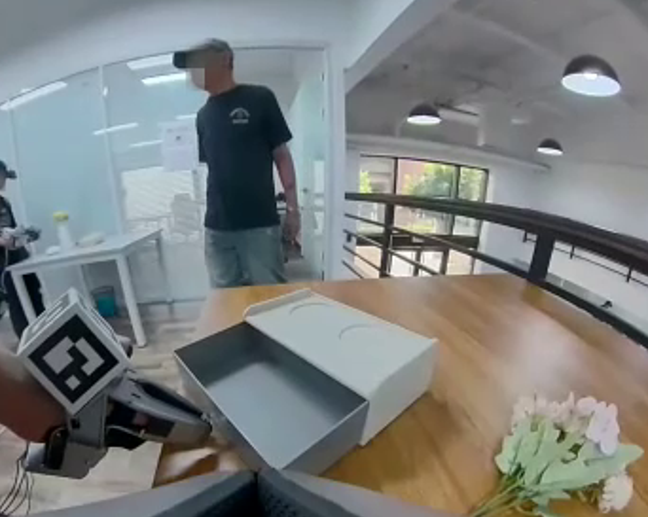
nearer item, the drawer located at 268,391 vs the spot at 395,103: the drawer located at 268,391
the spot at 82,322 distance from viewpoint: 158 mm
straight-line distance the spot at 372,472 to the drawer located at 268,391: 174 mm
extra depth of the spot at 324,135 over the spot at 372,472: 2640 mm
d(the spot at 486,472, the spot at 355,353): 206 mm
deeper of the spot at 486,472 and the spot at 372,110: the spot at 372,110
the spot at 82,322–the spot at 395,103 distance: 5794 mm
